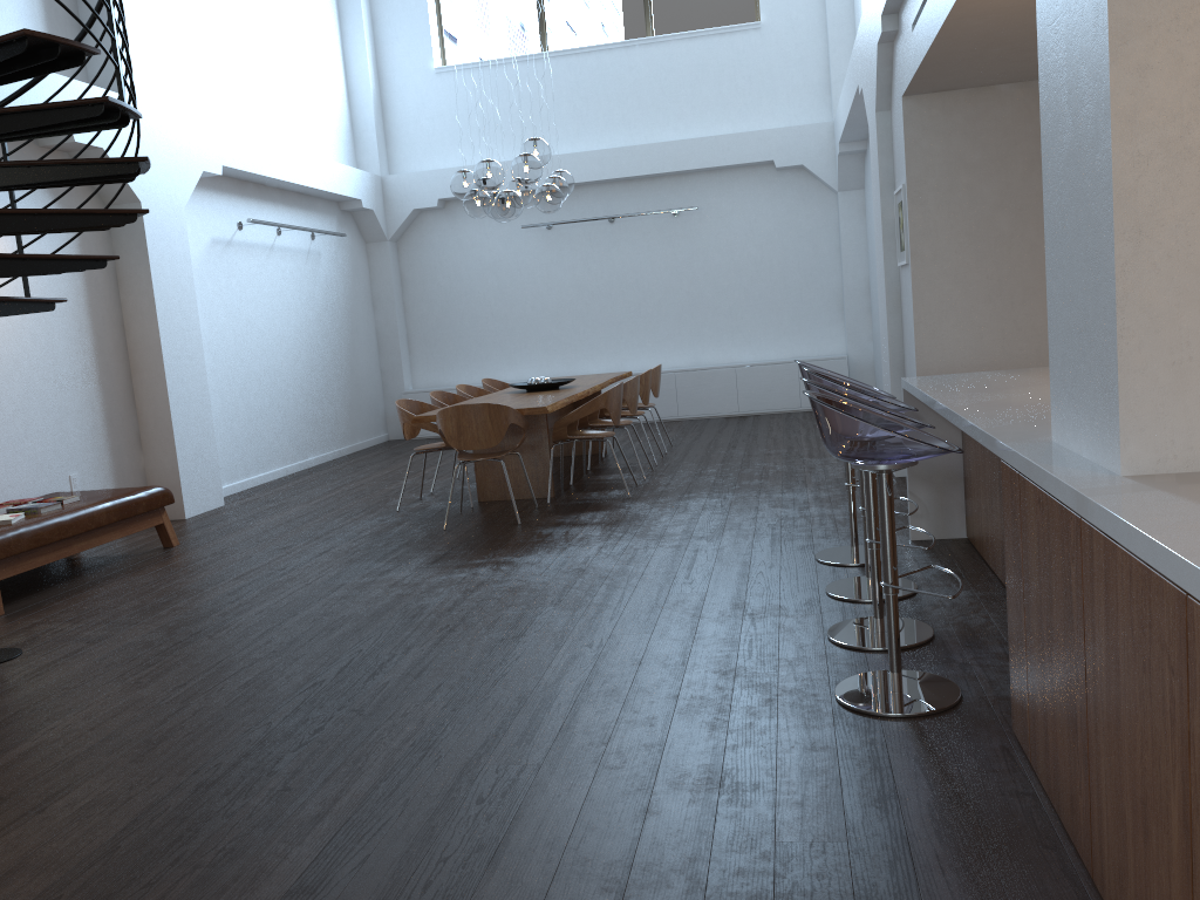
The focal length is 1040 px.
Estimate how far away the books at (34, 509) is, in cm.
636.8
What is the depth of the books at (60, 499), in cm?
663.8
